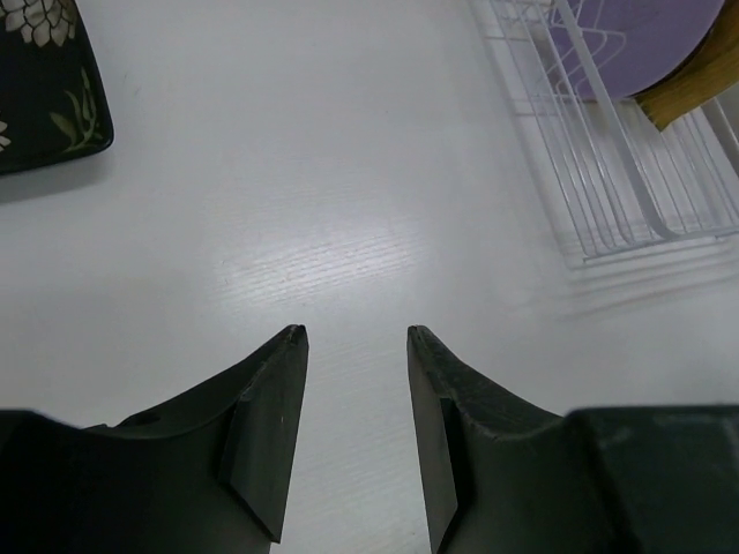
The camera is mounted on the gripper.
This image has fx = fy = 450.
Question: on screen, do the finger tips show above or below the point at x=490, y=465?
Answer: Above.

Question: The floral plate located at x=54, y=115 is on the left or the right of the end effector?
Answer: Left.

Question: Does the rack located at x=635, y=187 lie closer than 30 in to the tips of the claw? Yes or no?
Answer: Yes.

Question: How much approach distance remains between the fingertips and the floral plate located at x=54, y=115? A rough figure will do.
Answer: 0.23 m.

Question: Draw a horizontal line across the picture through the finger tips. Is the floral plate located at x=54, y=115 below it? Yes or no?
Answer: No.

